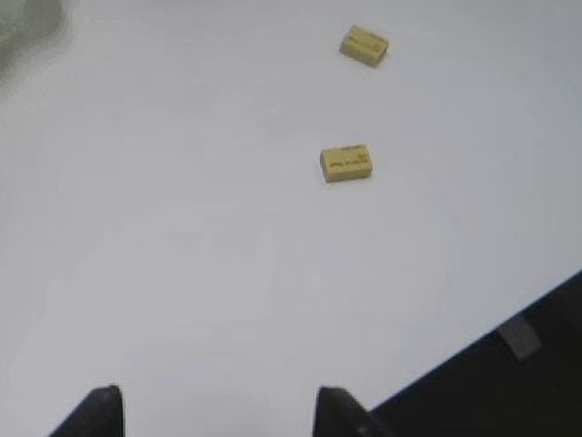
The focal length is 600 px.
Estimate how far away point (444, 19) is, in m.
0.497
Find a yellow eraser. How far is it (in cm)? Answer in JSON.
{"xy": [363, 44], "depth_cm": 46.9}
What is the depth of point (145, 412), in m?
0.349
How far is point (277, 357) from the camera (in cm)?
36.5
